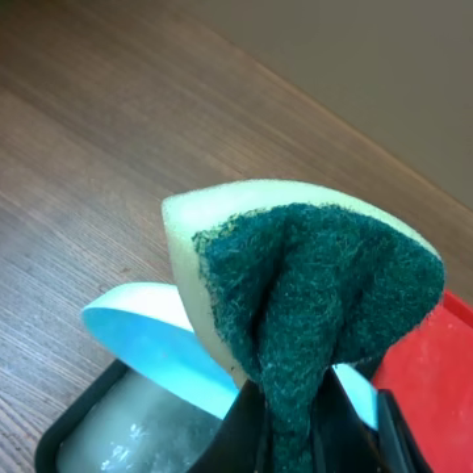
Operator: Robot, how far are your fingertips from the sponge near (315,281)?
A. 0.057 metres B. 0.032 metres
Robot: B
